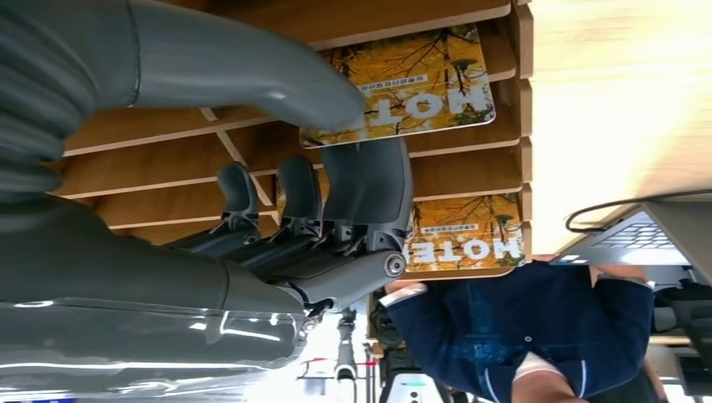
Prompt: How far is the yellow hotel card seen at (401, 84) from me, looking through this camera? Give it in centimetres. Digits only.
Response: 11.8

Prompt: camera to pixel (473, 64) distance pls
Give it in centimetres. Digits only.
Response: 11.4

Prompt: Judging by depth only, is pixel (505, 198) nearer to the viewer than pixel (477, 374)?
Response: Yes

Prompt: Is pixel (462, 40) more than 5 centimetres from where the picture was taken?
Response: Yes

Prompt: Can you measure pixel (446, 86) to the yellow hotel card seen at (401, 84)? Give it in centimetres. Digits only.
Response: 1.4

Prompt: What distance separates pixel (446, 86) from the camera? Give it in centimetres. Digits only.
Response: 11.4

